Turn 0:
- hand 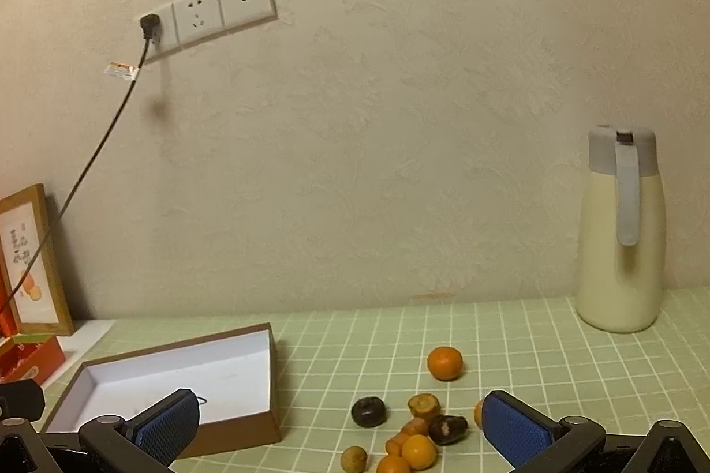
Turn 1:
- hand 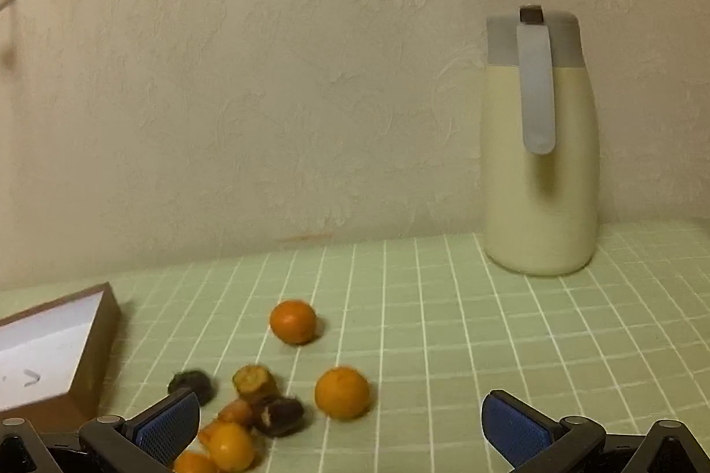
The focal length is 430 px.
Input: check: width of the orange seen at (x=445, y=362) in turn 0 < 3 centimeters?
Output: no
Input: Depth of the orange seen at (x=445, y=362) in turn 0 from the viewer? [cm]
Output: about 49.3 centimeters
